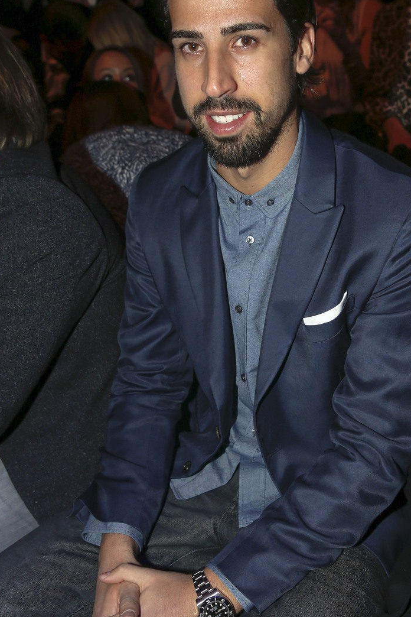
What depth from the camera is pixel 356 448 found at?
1.30 metres

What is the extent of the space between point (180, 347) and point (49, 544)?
1.65ft

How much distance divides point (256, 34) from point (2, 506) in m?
1.19

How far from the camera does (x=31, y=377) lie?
150cm

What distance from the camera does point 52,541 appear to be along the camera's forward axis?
1499 millimetres

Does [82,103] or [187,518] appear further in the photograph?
[82,103]

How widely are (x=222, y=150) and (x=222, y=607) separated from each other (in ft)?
2.81

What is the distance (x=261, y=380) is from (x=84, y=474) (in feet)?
1.78

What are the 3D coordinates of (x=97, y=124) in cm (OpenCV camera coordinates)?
(-58, -98, 383)

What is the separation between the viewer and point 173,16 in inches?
56.5

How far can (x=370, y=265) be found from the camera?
4.30 feet

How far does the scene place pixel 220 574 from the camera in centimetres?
127

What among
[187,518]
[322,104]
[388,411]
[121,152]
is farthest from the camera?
[322,104]

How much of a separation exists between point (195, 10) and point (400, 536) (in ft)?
3.67

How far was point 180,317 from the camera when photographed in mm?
1530

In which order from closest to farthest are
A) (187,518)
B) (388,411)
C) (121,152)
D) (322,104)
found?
(388,411) < (187,518) < (121,152) < (322,104)

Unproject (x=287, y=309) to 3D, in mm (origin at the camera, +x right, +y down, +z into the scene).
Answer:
(157, 3, 1360)

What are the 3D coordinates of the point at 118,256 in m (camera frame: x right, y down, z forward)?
(-0.20, -0.12, 1.70)

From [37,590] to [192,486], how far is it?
38 centimetres

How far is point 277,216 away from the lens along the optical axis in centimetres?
144

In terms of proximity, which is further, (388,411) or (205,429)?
(205,429)

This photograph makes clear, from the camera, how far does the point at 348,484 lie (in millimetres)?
1287

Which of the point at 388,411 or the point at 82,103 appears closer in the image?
the point at 388,411
